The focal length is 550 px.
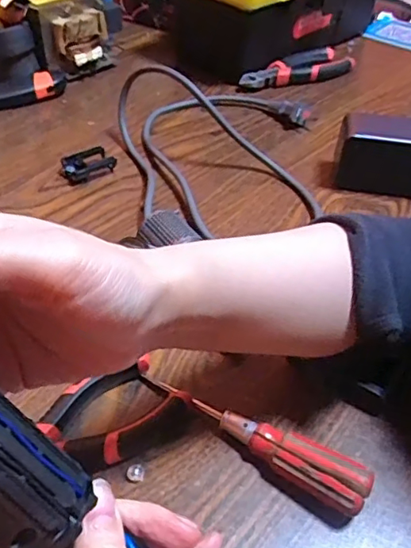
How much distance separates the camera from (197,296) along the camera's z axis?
226mm

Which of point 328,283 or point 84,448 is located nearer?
point 328,283

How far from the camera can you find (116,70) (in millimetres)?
678

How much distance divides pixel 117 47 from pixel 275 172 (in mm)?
342

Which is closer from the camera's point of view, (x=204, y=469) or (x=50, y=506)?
(x=50, y=506)

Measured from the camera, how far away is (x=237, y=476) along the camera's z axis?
30.5cm

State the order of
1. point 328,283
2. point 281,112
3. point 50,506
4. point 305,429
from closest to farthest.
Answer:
1. point 50,506
2. point 328,283
3. point 305,429
4. point 281,112

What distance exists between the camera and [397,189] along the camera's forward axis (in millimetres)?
510

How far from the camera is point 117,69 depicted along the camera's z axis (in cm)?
68.0

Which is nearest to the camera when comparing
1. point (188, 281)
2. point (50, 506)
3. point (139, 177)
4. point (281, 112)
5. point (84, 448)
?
point (50, 506)

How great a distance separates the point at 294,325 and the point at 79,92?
48.0 cm

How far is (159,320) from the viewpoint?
21.6 cm

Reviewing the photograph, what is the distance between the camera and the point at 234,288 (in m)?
0.239

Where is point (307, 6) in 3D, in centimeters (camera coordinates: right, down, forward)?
(11.8, -31.4, 66.9)

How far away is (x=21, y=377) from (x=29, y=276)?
0.058 metres

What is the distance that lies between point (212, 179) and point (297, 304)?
278 millimetres

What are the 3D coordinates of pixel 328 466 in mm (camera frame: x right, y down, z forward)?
(63, 100, 291)

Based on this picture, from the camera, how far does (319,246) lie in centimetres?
28.6

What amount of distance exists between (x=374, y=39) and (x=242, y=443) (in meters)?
0.659

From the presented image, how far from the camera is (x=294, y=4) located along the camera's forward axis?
2.126 ft

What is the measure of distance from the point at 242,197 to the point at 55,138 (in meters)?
0.205

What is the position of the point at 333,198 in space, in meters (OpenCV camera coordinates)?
(0.113, -0.067, 0.505)

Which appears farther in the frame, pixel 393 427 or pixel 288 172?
pixel 288 172
